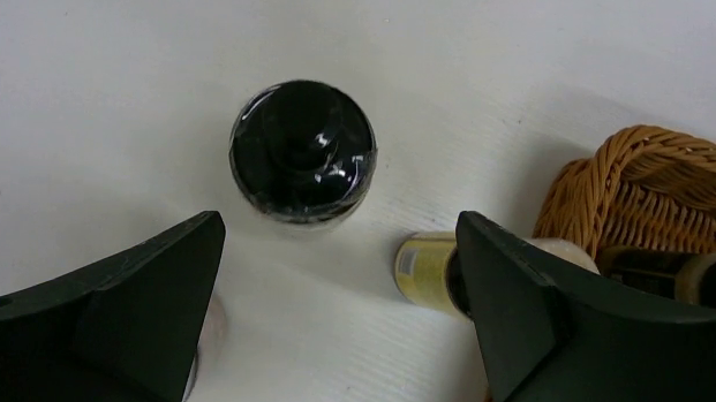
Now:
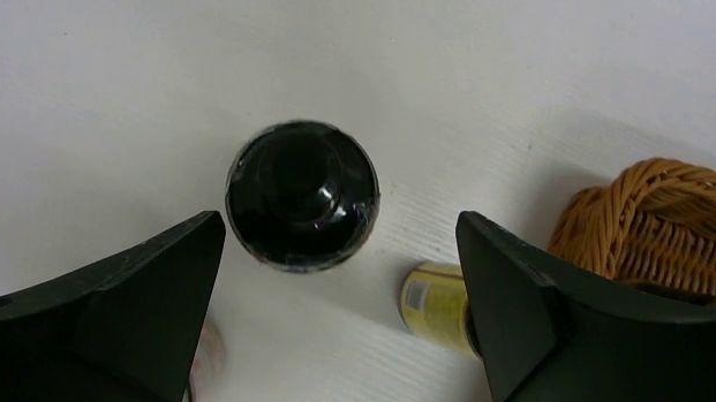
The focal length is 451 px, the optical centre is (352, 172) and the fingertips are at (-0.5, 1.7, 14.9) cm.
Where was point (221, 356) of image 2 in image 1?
[223, 323]
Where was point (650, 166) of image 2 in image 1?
[633, 133]
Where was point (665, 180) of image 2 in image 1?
[648, 145]
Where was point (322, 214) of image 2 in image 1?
[323, 164]
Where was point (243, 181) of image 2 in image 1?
[247, 134]
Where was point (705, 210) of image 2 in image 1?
[686, 176]
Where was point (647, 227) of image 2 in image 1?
[633, 197]
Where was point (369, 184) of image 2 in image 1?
[367, 141]
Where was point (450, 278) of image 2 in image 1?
[438, 241]
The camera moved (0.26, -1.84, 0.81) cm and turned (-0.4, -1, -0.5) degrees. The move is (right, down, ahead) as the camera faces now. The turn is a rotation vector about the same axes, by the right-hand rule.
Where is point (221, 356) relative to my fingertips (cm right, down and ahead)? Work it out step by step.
Same point in image 1: (223, 323)
Lens distortion: small
Corrected for the turn = (223, 323) rotated by (0.4, 1, 0.5) degrees = (230, 318)
Disparity in y = 318 - 356 = -38 px
Pixels from centre = 318 - 172 = 146 px
Depth = (focal length × move down - pixels from centre × move ahead) / disparity = (451 × (-1.84) - 146 × 0.81) / (-38) = (-829.84 - 118.26) / (-38) = -948.1 / (-38) = 24.9 cm
Right of the camera ≈ -7.3 cm
Down from the camera ≈ 10.3 cm
From the fingertips = (right, down, depth) - fingertips = (-7.3, 10.3, 24.9) - (-0.5, 1.7, 14.9) = (-6.8, 8.6, 10.0) cm
Would the fingertips close on that exact spot? no
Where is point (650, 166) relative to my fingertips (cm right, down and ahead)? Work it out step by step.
Same point in image 1: (633, 133)
Lens distortion: small
Corrected for the turn = (633, 133) rotated by (0.4, 1, 0.5) degrees = (645, 132)
Disparity in y = 132 - 166 = -34 px
Pixels from centre = 132 - 172 = -40 px
Depth = (focal length × move down - pixels from centre × move ahead) / disparity = (451 × (-1.84) - (-40) × 0.81) / (-34) = (-829.84 - (-32.4)) / (-34) = -797.44 / (-34) = 23.5 cm
Right of the camera ≈ 15.8 cm
Down from the camera ≈ -0.3 cm
From the fingertips = (right, down, depth) - fingertips = (15.8, -0.3, 23.5) - (-0.5, 1.7, 14.9) = (16.3, -2.0, 8.6) cm
Would the fingertips close on that exact spot? no
